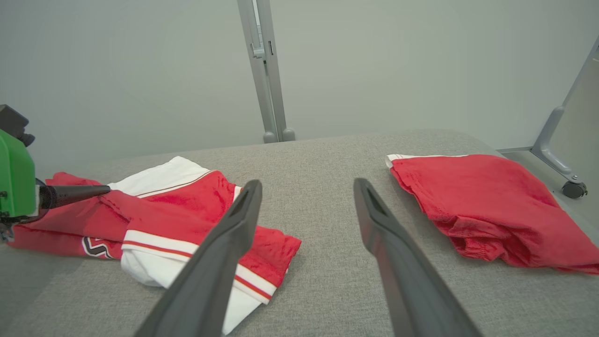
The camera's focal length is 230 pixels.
Question: how much further is the metal frame post located at (x=267, y=70) than the garment located at (x=187, y=210) from the cam
Measure in centimeters.
Answer: 35.0

Question: is the spot at (x=80, y=313) further away than 11 centimeters from cam
Answer: Yep.

Question: I need the actual distance from the metal frame post located at (x=267, y=70) to the garment located at (x=187, y=210), not the on-screen one. Measure in centimeters.
Answer: 47.6

Question: Tell me the distance between the camera and the spot at (x=289, y=84). Measure in centimeters.
Answer: 65.4

Question: Is the spot at (x=502, y=184) located more distant from the camera compared to the spot at (x=486, y=113)?
Answer: Nope.

Question: Please verify whether the lens is less than 60 centimeters from the spot at (x=77, y=172).
Answer: Yep.

Question: How far is the spot at (x=222, y=127) from me, looking through this camera? Measure in centimeters.
Answer: 71.3

